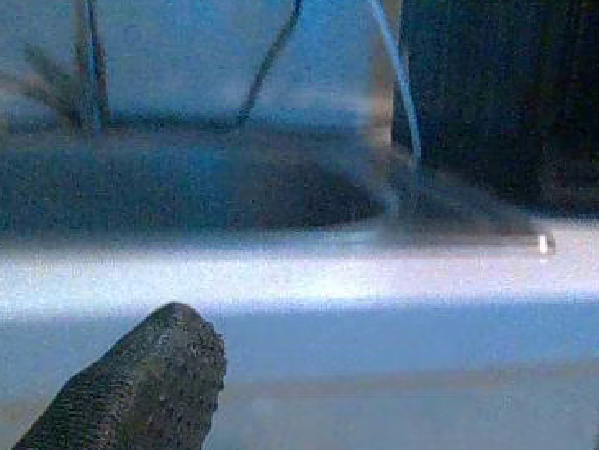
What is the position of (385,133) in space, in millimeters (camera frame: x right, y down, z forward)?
(101, -105, 778)

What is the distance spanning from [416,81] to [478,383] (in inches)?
15.03

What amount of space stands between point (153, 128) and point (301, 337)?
1.679ft

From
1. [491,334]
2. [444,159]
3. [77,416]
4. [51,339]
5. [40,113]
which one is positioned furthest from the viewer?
[40,113]

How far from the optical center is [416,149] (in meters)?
0.60

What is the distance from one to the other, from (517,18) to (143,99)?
0.43 meters

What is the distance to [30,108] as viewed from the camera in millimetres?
701

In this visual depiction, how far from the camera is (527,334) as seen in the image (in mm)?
280

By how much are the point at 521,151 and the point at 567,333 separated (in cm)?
18.3

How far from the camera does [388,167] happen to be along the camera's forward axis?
1.909ft

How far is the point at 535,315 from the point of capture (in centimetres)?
27.9

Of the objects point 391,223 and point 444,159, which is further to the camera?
point 444,159

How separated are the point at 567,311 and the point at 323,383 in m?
0.11

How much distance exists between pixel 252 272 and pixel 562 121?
24.8cm

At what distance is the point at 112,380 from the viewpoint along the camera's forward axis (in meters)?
0.08

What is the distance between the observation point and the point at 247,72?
748mm

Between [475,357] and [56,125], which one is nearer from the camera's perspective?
[475,357]

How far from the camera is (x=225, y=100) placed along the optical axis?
2.464 ft

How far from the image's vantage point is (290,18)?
2.401ft

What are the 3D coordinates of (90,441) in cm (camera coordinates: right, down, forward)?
(-2.1, 2.2, 6.7)

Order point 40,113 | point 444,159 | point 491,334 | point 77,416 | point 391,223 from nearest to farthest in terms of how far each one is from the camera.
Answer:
point 77,416 < point 491,334 < point 391,223 < point 444,159 < point 40,113

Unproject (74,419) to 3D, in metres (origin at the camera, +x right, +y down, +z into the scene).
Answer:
(-0.024, 0.021, 0.071)

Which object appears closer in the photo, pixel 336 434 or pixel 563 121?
pixel 336 434
